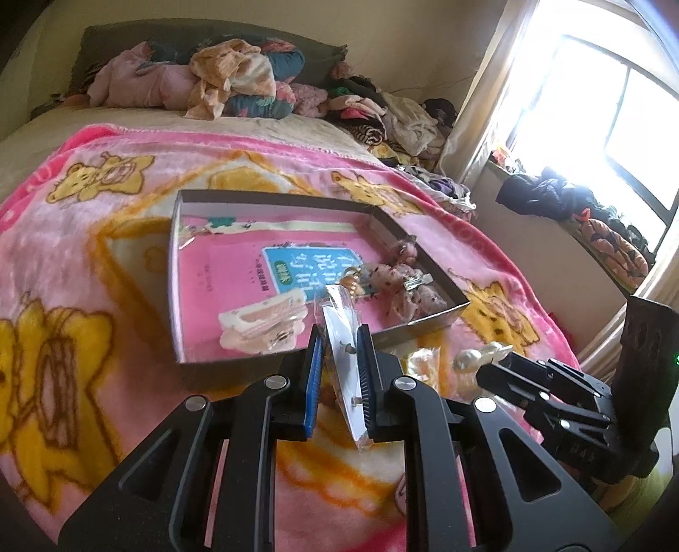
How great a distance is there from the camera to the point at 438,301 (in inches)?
11.12

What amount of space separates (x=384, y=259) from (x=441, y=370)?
0.176 meters

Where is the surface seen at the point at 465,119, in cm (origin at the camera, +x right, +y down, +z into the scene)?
(92.9, -111.1, 152.2)

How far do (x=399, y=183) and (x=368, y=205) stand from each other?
36.1 cm

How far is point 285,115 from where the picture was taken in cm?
108.5

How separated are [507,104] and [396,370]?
212.9 cm

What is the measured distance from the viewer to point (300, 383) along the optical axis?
8.0 cm

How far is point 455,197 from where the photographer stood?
142.7cm

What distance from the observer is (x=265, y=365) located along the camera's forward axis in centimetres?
15.5

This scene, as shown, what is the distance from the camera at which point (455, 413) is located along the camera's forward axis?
7.1cm

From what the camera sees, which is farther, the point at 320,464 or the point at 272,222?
the point at 272,222

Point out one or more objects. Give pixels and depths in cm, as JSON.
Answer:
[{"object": "cream hair clip", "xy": [263, 325], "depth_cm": 17.9}, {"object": "metal clip", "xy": [419, 281], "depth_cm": 29.3}, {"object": "white card", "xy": [343, 340], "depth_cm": 11.6}]

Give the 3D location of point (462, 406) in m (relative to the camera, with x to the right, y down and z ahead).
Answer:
(0.041, 0.045, 0.072)

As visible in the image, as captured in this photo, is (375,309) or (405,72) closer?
(375,309)

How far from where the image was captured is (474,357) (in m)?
0.154

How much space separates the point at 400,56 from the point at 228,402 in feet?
8.786

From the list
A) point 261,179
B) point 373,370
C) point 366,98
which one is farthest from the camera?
point 366,98

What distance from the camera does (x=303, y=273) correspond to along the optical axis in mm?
277
